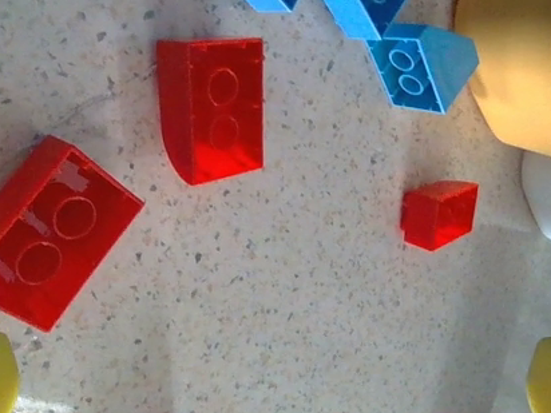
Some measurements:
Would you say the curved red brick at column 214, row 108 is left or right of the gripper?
left

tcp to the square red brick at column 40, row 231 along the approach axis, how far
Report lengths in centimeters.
5.4

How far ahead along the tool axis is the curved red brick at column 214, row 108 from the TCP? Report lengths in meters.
0.099

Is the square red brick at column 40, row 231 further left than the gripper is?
Yes.

